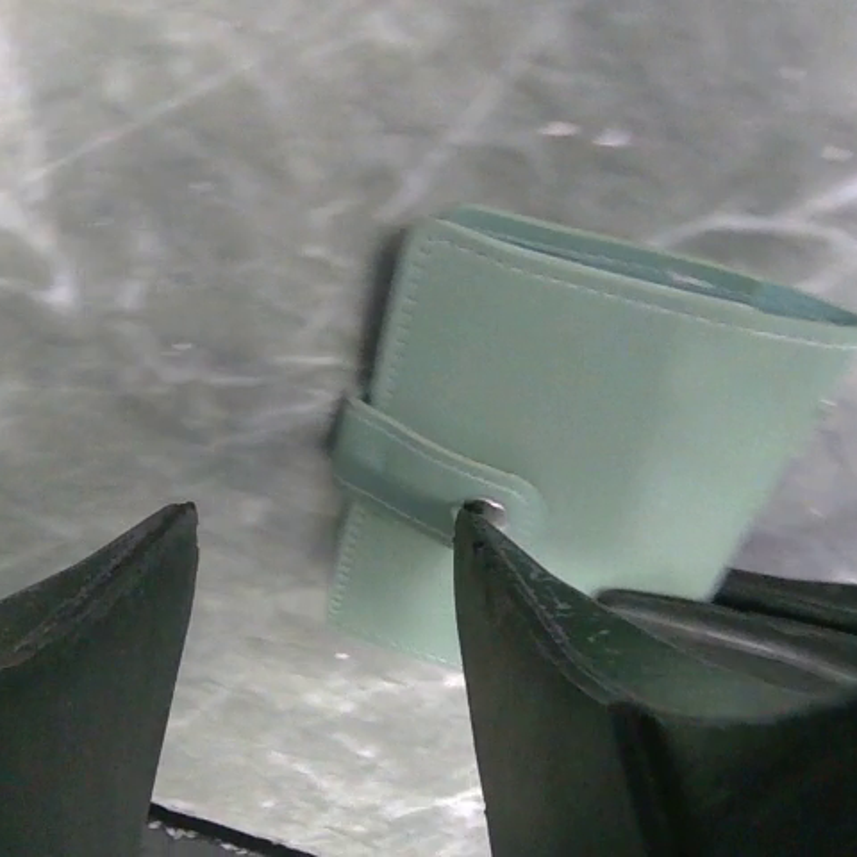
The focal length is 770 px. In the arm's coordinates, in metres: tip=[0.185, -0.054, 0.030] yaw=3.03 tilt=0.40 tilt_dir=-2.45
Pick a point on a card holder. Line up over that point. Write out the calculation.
Card holder: at (606, 375)
Going straight down, the gripper lands at: (297, 455)
Gap right in the image: about 0.051 m
Gap up in the image: about 0.030 m
Image right, in the arm's axes = (cos(yaw), sin(yaw)) = (cos(3.03), sin(3.03)) = (-0.994, 0.111)
Image up, in the arm's axes = (-sin(yaw), cos(yaw)) = (-0.111, -0.994)
Move = gap right * image right + gap up * image up = 0.051 * (-0.994, 0.111) + 0.030 * (-0.111, -0.994) = (-0.054, -0.024) m
Target = tip + move = (0.185, -0.054) + (-0.054, -0.024) = (0.131, -0.078) m
Length of the move = sqrt((-0.054)^2 + (-0.024)^2) = 0.059 m
Lined up before moving (within 0.02 m)? 0.059 >= 0.02, so no
